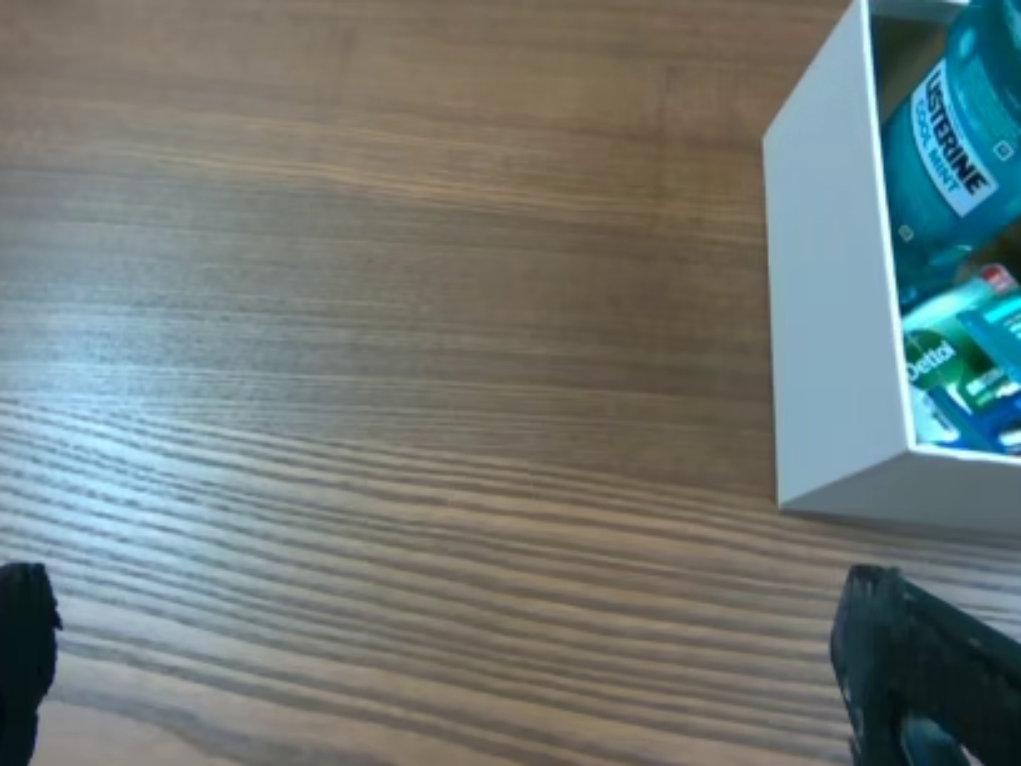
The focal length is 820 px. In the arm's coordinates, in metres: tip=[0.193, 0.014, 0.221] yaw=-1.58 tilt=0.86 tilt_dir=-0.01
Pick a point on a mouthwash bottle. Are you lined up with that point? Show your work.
Mouthwash bottle: at (1012, 123)
Where the gripper would land if lowered straight down: (436, 646)
Gap right in the image ≈ 0.189 m
Gap up in the image ≈ 0.161 m
Image right, in the arm's axes = (cos(yaw), sin(yaw)) = (cos(-1.58), sin(-1.58)) = (-0.009, -1.000)
Image up, in the arm's axes = (-sin(yaw), cos(yaw)) = (1.000, -0.009)
Move = gap right * image right + gap up * image up = 0.189 * (-0.009, -1.000) + 0.161 * (1.000, -0.009) = (0.159, -0.190) m
New position = tip + move = (0.193, 0.014) + (0.159, -0.190) = (0.352, -0.176) m
Length of the move = sqrt(0.159^2 + (-0.190)^2) = 0.248 m
Lined up (within 0.02 m)? 0.248 >= 0.02, so no
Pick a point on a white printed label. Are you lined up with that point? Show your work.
White printed label: at (962, 178)
Where the gripper would land if lowered straight down: (436, 646)
Gap right in the image ≈ 0.192 m
Gap up in the image ≈ 0.160 m
Image right, in the arm's axes = (cos(yaw), sin(yaw)) = (cos(-1.58), sin(-1.58)) = (-0.009, -1.000)
Image up, in the arm's axes = (-sin(yaw), cos(yaw)) = (1.000, -0.009)
Move = gap right * image right + gap up * image up = 0.192 * (-0.009, -1.000) + 0.160 * (1.000, -0.009) = (0.158, -0.193) m
New position = tip + move = (0.193, 0.014) + (0.158, -0.193) = (0.351, -0.179) m
Length of the move = sqrt(0.158^2 + (-0.193)^2) = 0.249 m
Lined up (within 0.02 m)? 0.249 >= 0.02, so no
